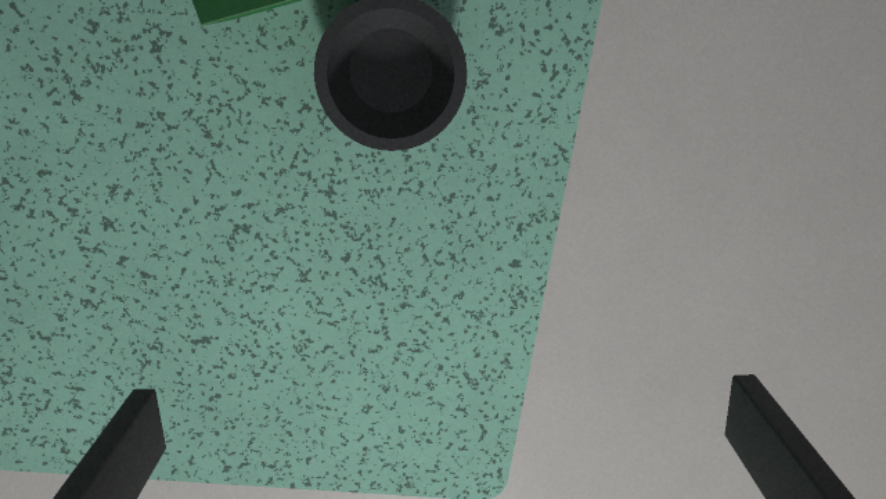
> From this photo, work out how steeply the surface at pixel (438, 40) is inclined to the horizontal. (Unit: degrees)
64
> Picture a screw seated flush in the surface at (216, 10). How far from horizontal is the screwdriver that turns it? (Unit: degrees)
90
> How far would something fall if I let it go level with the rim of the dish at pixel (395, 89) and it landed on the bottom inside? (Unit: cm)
1.4
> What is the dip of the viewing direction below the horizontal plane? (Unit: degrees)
70
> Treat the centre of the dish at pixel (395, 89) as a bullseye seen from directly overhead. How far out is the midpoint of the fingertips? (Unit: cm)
3.6
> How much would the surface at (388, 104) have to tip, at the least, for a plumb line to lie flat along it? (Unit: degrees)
88
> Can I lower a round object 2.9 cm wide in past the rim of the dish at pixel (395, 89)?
yes
